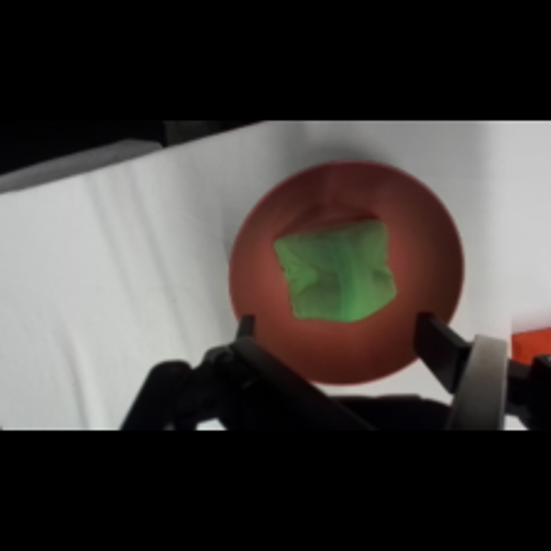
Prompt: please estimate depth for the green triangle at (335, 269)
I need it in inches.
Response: About 9.5 in.

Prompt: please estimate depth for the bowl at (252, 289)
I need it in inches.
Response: About 9.9 in.

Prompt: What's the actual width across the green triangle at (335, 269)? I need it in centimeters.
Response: Around 8.7 cm across.

